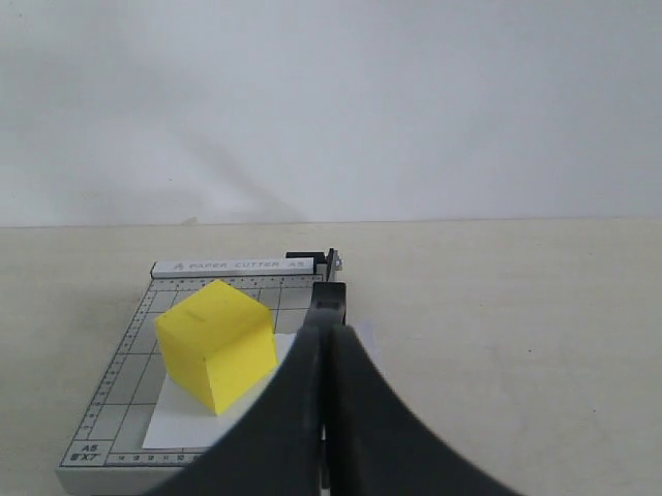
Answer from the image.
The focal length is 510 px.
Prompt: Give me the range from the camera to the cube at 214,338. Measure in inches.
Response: 14.0 in

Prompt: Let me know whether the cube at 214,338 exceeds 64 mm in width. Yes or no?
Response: Yes

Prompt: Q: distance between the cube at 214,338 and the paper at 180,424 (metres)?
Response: 0.070 m

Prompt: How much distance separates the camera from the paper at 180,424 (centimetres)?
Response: 36.8 cm

